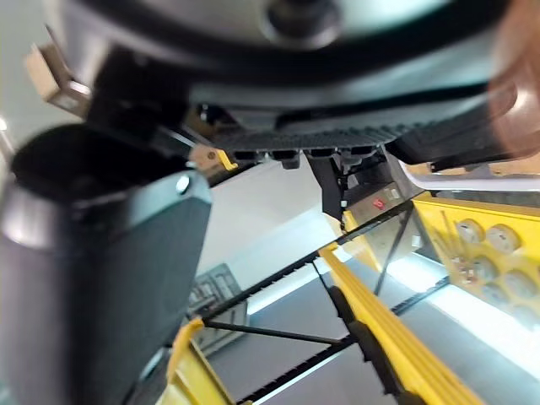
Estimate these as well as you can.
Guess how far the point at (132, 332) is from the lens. Roughly 6.3 cm
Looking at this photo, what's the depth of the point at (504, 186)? Roughly 41.1 cm
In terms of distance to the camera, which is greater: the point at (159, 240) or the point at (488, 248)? The point at (488, 248)
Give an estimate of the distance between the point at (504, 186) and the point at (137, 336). Roughly 53.6 cm
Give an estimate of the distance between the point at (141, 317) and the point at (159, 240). Roughly 2.0 cm
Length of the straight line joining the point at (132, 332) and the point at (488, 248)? Roughly 121.9 cm
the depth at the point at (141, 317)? Roughly 6.4 cm
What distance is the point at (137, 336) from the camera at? Roughly 6.5 cm
